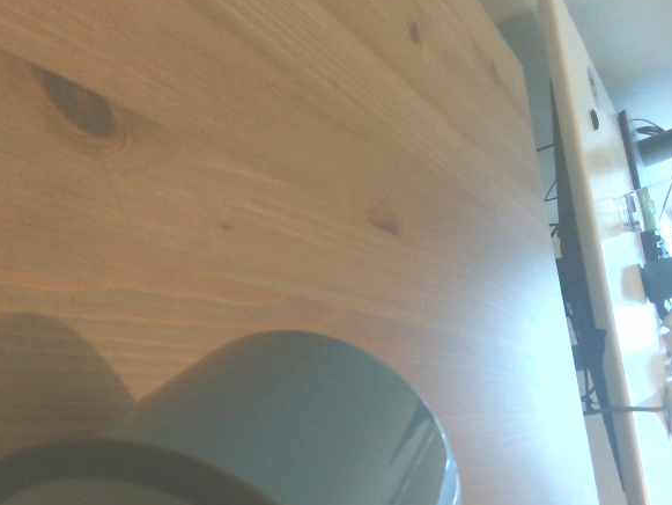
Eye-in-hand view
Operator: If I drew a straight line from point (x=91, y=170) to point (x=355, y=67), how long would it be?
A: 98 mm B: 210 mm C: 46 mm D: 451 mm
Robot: B
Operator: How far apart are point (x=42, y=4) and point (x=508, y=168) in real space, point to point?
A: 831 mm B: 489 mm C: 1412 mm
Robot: B
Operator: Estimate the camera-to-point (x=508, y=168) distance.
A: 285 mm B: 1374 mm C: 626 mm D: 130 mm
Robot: C
